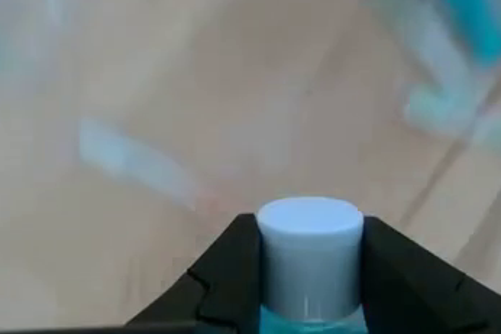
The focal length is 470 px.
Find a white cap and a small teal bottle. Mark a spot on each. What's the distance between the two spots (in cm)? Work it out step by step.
White cap: at (312, 226), depth: about 9.0 cm
Small teal bottle: at (309, 308), depth: about 9.3 cm
Difference across the image: about 1.7 cm
Depth difference = 9.3 - 9.0 = 0.3 cm
Straight-line distance = sqrt(difference across the image^2 + depth difference^2) = sqrt(1.7^2 + 0.3^2) = 1.7 cm
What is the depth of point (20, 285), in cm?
27.1
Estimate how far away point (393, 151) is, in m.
0.323
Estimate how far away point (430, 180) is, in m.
0.325
